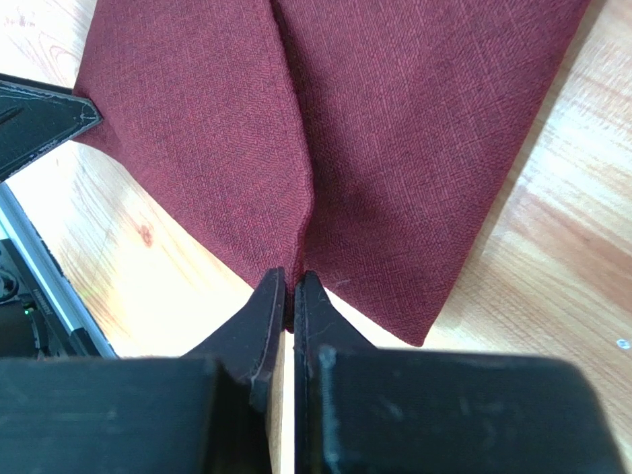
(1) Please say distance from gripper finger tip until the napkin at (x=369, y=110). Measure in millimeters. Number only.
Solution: 69
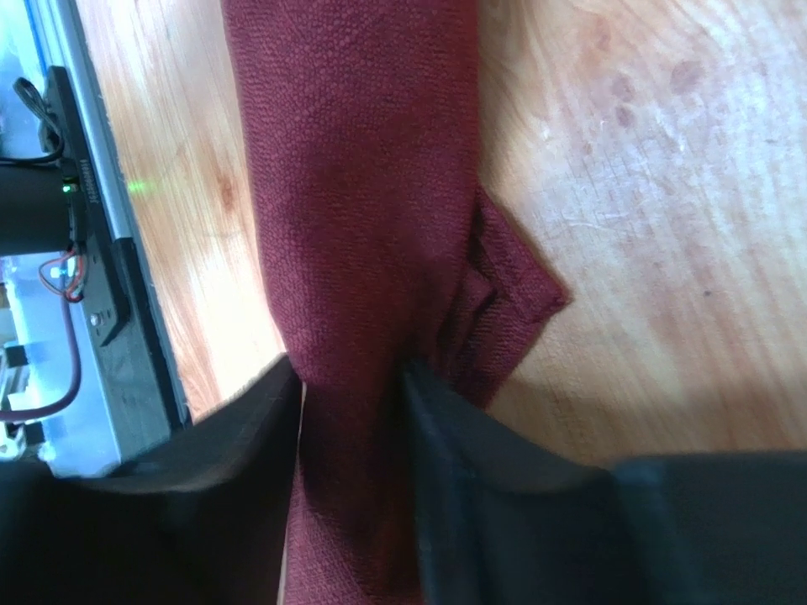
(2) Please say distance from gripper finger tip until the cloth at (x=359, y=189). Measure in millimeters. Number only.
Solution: 53
